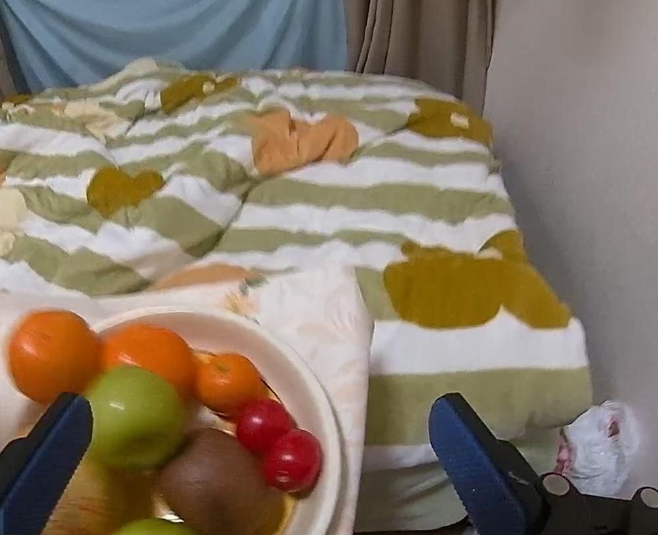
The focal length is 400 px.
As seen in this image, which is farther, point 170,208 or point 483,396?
point 170,208

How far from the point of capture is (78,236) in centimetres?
60.7

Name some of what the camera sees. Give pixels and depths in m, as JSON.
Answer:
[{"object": "bowl", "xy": [326, 426], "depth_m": 0.199}, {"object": "green apple", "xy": [134, 416], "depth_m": 0.151}, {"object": "kiwi", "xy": [221, 484], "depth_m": 0.163}]

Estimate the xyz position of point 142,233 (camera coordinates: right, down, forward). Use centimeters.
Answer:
(-26.0, -5.1, 52.1)

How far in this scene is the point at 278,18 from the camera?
118.1 centimetres

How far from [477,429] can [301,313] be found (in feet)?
0.651

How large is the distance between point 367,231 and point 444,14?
0.891 meters

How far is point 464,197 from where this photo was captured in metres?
0.667

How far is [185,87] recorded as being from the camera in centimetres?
97.4

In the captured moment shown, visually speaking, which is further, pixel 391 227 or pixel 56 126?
pixel 56 126

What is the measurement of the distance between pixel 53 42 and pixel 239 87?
929mm

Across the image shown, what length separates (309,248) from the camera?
55.3 cm

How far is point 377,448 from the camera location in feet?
1.261

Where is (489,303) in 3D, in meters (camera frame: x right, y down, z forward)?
(0.174, 0.036, 0.409)

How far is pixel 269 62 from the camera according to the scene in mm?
1295

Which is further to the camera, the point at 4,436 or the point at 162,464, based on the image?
the point at 4,436

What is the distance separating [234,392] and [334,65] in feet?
4.503

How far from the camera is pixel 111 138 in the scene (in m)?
0.846
